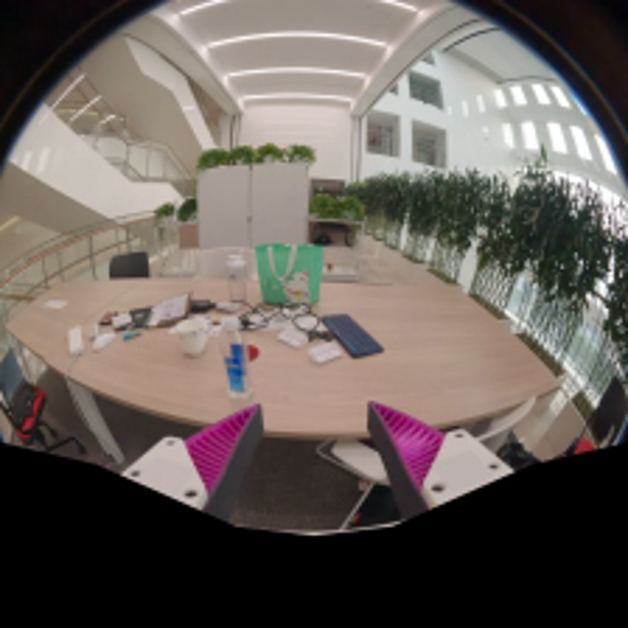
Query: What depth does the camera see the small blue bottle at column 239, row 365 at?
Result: about 524 mm
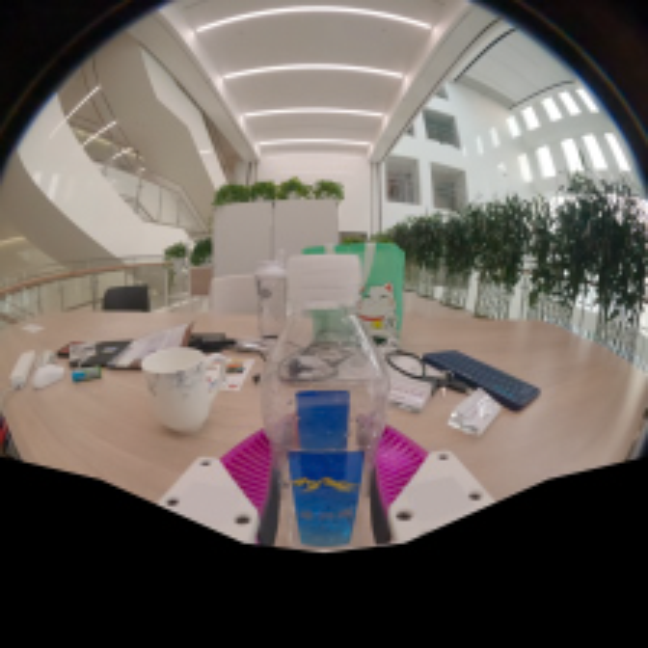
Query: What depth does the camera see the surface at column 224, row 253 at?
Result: about 2980 mm
